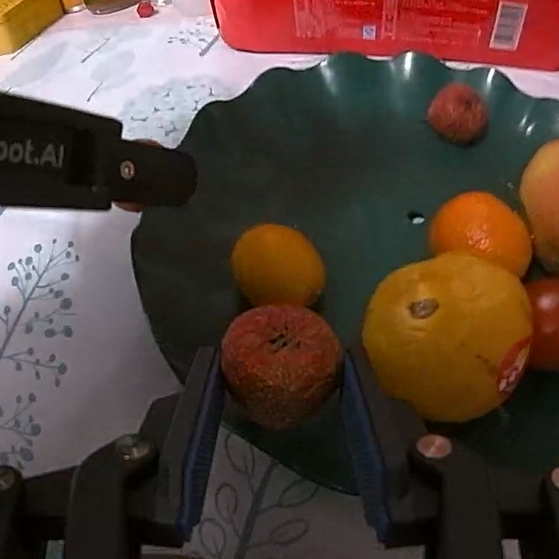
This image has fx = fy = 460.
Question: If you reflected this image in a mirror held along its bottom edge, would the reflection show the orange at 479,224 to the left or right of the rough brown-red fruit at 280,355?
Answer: right

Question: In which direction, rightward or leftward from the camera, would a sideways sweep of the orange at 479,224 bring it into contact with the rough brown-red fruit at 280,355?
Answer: leftward

